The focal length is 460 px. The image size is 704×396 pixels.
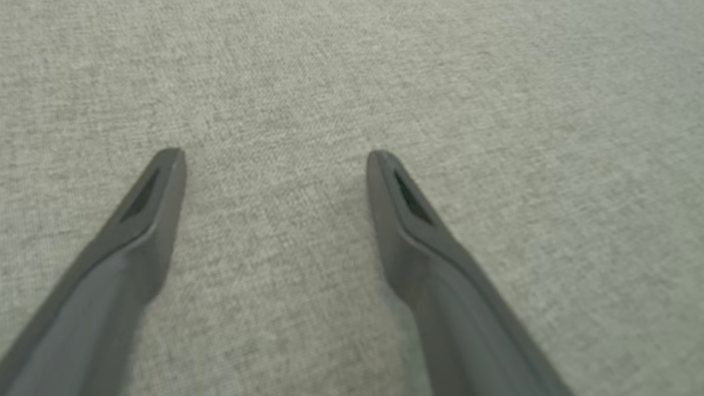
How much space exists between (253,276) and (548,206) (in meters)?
0.077

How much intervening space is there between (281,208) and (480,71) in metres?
0.087

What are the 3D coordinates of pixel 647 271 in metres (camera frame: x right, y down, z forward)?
(0.068, 0.017, 0.123)

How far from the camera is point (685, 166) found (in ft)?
0.502

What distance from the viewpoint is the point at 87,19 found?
4.41 inches

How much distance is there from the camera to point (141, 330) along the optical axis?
0.248 feet

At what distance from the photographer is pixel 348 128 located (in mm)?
118

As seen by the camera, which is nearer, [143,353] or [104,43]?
[143,353]

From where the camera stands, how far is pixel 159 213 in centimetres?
7.8

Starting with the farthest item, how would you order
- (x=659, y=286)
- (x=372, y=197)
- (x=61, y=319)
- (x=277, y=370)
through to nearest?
(x=659, y=286)
(x=372, y=197)
(x=277, y=370)
(x=61, y=319)

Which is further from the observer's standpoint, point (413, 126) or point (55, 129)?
point (413, 126)

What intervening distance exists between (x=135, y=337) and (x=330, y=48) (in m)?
0.098

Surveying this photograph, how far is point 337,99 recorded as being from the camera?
12.2 cm

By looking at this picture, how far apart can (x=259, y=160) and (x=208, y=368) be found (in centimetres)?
4.6

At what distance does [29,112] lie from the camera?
0.090 metres

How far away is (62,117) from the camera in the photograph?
0.092m

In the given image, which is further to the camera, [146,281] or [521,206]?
[521,206]

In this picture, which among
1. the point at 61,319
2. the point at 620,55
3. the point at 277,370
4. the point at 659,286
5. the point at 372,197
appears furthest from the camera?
the point at 620,55

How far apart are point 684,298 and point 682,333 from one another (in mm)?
10

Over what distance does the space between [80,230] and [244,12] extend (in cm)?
8.7

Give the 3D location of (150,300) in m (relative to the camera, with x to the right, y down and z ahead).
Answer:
(-0.036, 0.019, 0.078)

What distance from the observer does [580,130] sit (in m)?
0.147

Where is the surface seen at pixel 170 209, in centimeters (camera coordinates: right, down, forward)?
(-3.5, 0.3, 8.4)
